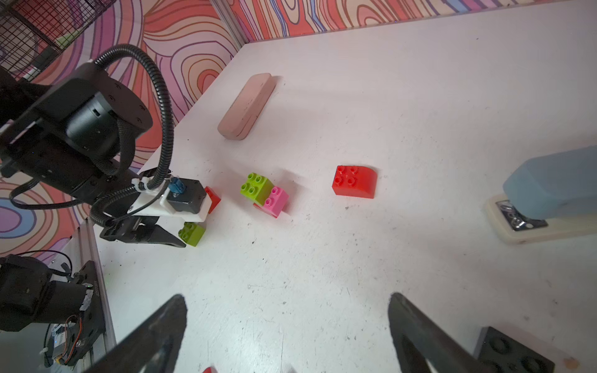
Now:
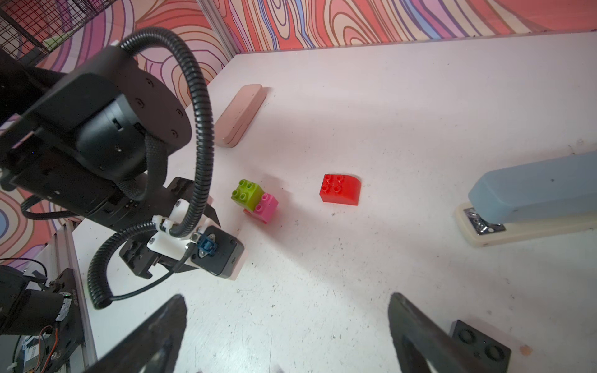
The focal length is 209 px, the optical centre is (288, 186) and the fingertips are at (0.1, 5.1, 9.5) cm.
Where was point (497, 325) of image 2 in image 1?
[535, 334]
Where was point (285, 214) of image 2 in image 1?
[296, 208]
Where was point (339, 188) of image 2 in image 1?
[353, 180]
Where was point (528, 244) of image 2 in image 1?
[574, 242]
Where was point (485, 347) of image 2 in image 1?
[522, 358]
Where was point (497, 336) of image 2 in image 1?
[535, 346]
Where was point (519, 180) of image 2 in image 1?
[569, 168]
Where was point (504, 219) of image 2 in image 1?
[548, 213]
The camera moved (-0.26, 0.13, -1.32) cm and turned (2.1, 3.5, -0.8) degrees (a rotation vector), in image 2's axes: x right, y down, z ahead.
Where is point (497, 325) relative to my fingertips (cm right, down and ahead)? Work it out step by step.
In image 1: (535, 334)
Lens distortion: small
Without the rotation = (535, 334) rotated by (-2.1, -3.5, 0.8) degrees = (510, 339)
Disparity in y = 339 - 325 = 14 px
Pixels from centre = 339 - 186 = 153 px
Depth = (focal length * move down - pixels from centre * move ahead) / disparity = (209 * 0.13 - 153 * (-1.32)) / 14 = (27.17 - (-201.96)) / 14 = 229.13 / 14 = 16.4 cm
Right of the camera: about 16.4 cm
Down from the camera: about 10.3 cm
From the fingertips = (right, down, depth) - fingertips = (16.4, 10.3, 16.4) - (0.1, 5.1, 9.5) = (16.3, 5.2, 6.9) cm
Between the fingers? no
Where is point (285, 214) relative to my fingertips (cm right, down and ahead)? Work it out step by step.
In image 1: (296, 208)
Lens distortion: small
Without the rotation = (296, 208) rotated by (-2.1, -3.5, 0.8) degrees = (283, 216)
Disparity in x = 283 - 285 = -2 px, too small to triangulate
Depth by eye: about 31.5 cm
Right of the camera: about -0.5 cm
Down from the camera: about 4.0 cm
From the fingertips = (right, down, depth) - fingertips = (-0.5, 4.0, 31.5) - (0.1, 5.1, 9.5) = (-0.6, -1.1, 22.0) cm
Between the fingers? no
